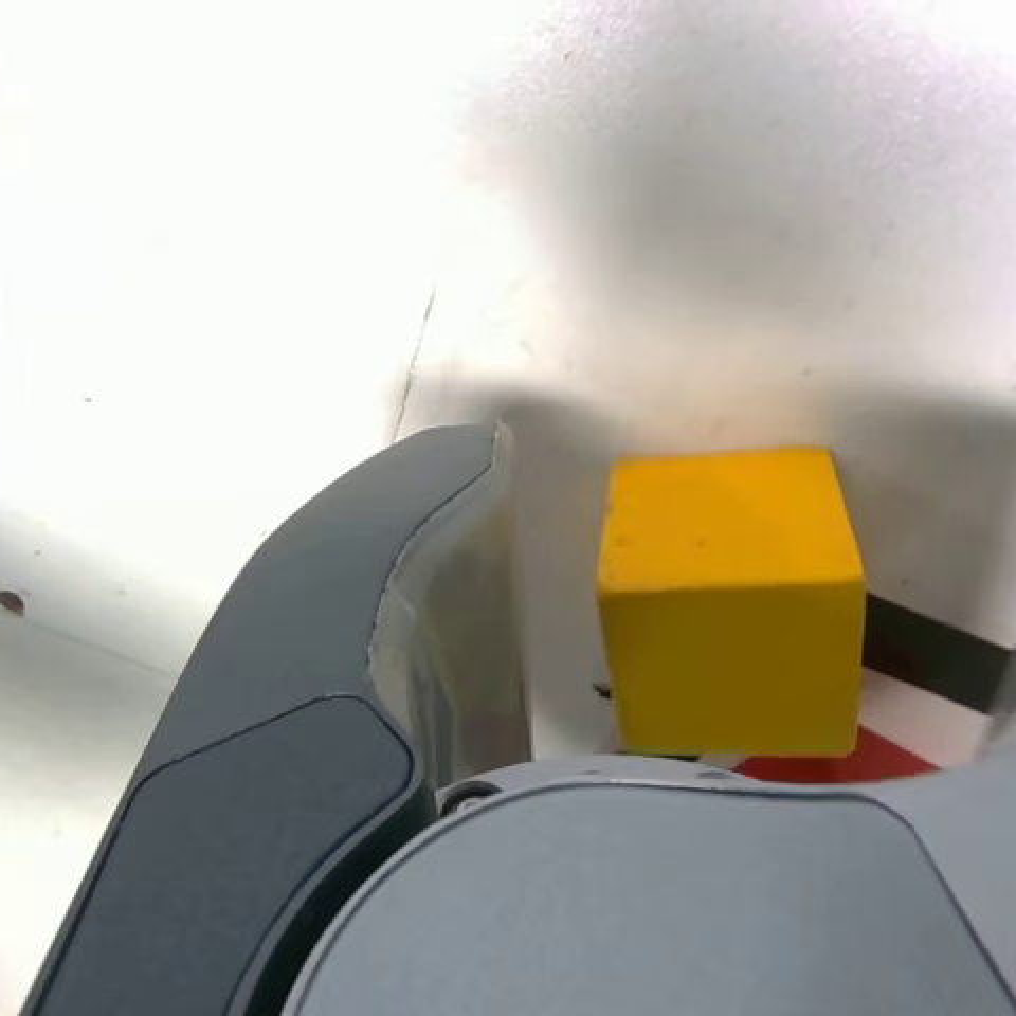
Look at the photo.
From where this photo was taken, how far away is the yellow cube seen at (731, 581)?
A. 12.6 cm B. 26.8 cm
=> A
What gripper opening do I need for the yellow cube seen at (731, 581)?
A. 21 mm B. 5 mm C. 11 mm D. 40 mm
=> D
